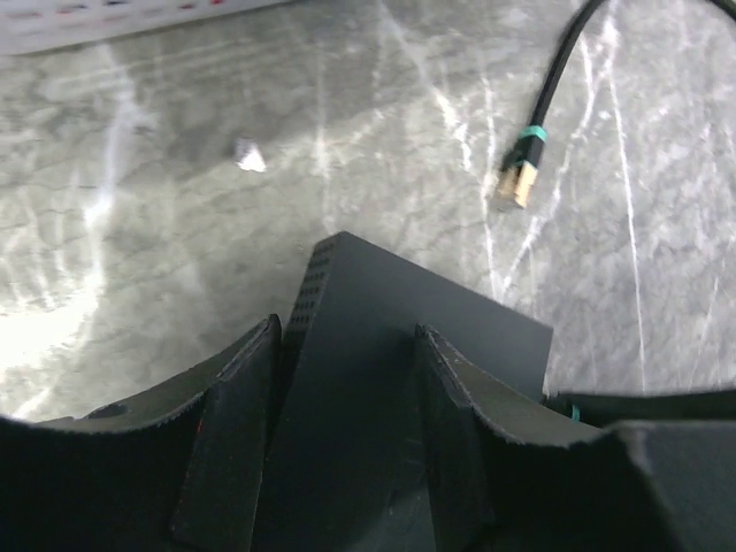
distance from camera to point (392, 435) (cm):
14.3
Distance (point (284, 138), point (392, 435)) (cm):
11.1
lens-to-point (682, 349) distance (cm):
26.2
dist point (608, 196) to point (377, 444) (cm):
19.3
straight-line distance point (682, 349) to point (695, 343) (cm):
1.4
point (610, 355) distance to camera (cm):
23.3
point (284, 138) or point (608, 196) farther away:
point (608, 196)
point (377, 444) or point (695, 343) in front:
point (377, 444)
